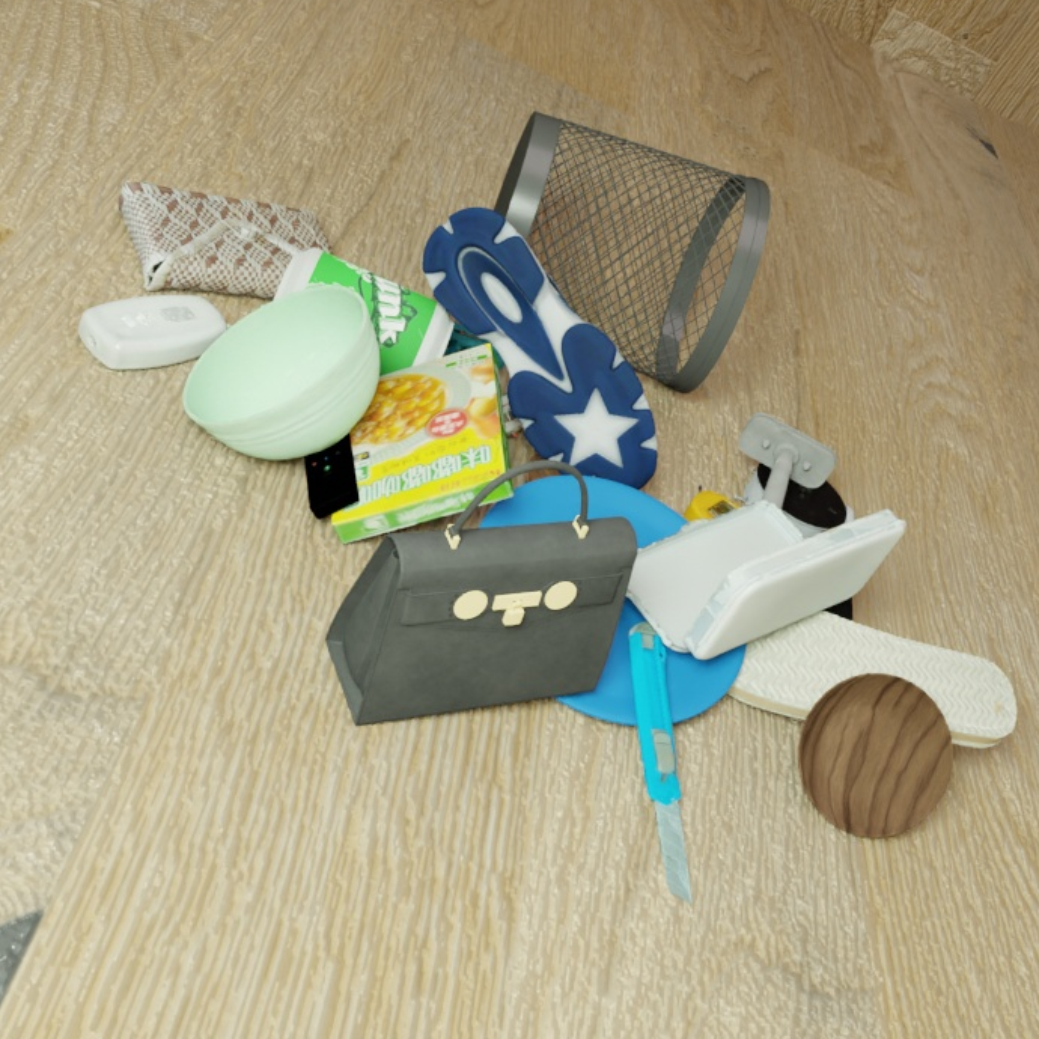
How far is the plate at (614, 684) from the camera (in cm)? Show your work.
Opposite edges: (563, 475), (672, 718)
Physical span across the line of sight ≈ 20.2 cm
Span in pixels = sqrt((672 - 563)^2 + (718 - 475)^2) = 266 px
Focal length ≈ 1380 px
Depth = focal length * physical span / span in pixels = 1380 * 20.2 / 266 = 104.8 cm
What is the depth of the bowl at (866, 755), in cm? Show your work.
Opposite edges: (875, 673), (875, 839)
Physical span across the line of sight ≈ 12.3 cm
Span in pixels = 839 - 673 = 166 px
Depth = focal length * physical span / span in pixels = 1380 * 12.3 / 166 = 102.3 cm
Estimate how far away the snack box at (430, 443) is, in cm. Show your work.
Opposite edges: (329, 519), (507, 466)
Physical span across the line of sight ≈ 14.0 cm
Span in pixels = sqrt((507 - 329)^2 + (519 - 466)^2) = 186 px
Depth = focal length * physical span / span in pixels = 1380 * 14.0 / 186 = 103.9 cm
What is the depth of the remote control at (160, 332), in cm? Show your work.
Opposite edges: (81, 340), (225, 322)
Physical span across the line of sight ≈ 11.2 cm
Span in pixels = sqrt((225 - 81)^2 + (340 - 322)^2) = 145 px
Depth = focal length * physical span / span in pixels = 1380 * 11.2 / 145 = 106.6 cm
